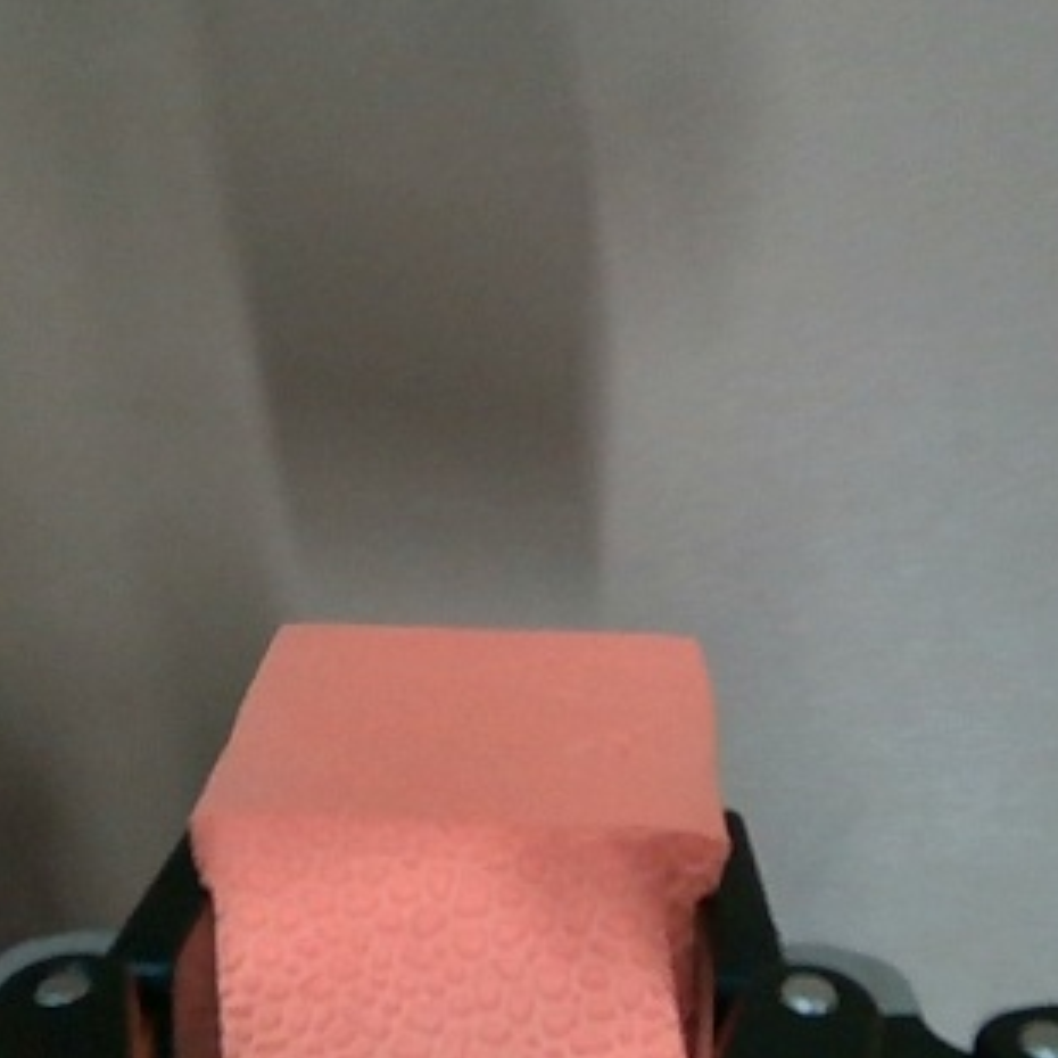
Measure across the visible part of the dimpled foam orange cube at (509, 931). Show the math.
Physical size ~ 5.2 cm
Opposite edges: (204, 922), (709, 938)
Size in the image = sqrt((709 - 204)**2 + (938 - 922)**2) = 505 px
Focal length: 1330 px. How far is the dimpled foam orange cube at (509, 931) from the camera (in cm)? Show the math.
Distance from the camera = focal length * physical size / size in the image = 1330 * 5.2 / 505 = 13.7 cm
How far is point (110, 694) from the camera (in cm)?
29.3
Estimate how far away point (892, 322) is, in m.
0.255
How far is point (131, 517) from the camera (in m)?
0.281
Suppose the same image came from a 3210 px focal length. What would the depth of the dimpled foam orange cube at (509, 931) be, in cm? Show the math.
Distance from the camera = focal length * physical size / size in the image = 3210 * 5.2 / 505 = 33.1 cm
